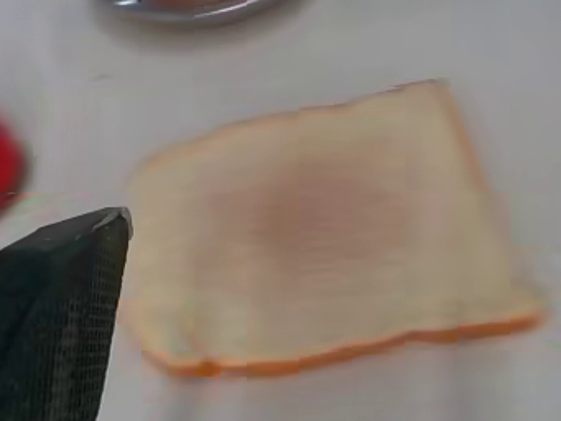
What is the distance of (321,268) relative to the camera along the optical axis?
217mm

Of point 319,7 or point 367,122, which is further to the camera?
point 319,7

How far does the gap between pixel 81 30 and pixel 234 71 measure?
0.097 meters

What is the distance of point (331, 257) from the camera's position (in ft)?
0.720

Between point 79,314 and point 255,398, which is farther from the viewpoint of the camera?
point 255,398

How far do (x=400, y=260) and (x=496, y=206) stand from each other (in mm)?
44

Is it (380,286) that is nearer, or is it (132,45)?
(380,286)

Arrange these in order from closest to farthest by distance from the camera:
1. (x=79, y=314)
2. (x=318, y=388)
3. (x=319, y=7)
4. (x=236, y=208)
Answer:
(x=79, y=314)
(x=318, y=388)
(x=236, y=208)
(x=319, y=7)

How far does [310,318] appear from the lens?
0.682ft

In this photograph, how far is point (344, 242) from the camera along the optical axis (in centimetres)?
22.1

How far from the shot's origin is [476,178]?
228mm

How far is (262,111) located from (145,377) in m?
0.121

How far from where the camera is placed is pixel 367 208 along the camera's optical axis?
0.228 m

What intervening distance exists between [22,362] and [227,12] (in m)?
0.259

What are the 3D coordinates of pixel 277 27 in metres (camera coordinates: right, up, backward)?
(-0.002, 0.089, -0.311)

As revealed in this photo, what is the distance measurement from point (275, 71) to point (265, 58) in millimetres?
11

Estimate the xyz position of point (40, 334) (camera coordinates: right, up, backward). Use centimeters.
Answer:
(-2.5, -1.3, -7.0)

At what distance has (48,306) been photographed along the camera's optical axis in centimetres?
7.2

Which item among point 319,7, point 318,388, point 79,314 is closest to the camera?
point 79,314

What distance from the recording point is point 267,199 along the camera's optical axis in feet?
0.779

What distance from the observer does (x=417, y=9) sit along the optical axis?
0.300 metres

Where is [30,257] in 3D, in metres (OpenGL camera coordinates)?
(-0.029, -0.005, -0.077)

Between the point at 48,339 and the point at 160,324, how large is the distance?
14.5 centimetres
